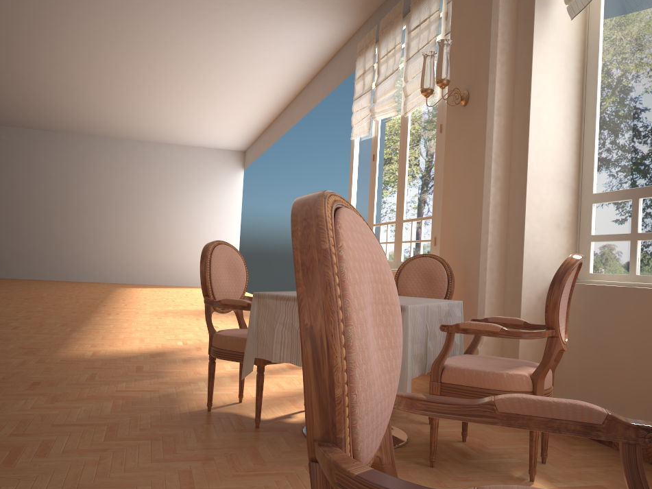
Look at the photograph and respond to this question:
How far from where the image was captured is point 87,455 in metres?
2.45

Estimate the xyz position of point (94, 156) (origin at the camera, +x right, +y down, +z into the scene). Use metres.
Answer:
(-6.32, -2.40, 16.56)

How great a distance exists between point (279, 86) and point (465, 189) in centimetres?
772

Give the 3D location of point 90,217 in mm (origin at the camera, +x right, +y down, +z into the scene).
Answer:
(-6435, -749, 16508)

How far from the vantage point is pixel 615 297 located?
3.06 m

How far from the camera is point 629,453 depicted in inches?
37.8

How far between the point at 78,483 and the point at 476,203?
8.67ft

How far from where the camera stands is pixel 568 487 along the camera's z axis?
2.41m

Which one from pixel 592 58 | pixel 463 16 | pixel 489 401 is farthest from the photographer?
pixel 463 16

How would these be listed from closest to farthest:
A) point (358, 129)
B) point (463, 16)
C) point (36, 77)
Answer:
point (463, 16)
point (358, 129)
point (36, 77)

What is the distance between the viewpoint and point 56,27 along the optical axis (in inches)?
341

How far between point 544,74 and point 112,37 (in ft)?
23.8

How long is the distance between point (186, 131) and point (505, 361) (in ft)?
45.0

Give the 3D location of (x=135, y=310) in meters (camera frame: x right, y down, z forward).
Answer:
(-2.81, 0.97, 8.93)

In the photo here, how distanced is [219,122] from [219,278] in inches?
448

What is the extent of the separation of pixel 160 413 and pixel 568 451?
204 cm

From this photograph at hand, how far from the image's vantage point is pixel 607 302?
10.2 feet

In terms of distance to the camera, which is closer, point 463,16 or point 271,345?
point 271,345

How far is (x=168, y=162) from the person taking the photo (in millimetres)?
17114

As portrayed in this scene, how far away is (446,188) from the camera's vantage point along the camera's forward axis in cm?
413

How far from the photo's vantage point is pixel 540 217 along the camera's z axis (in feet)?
11.6

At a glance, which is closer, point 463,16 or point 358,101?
point 463,16

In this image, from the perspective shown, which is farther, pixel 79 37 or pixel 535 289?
pixel 79 37
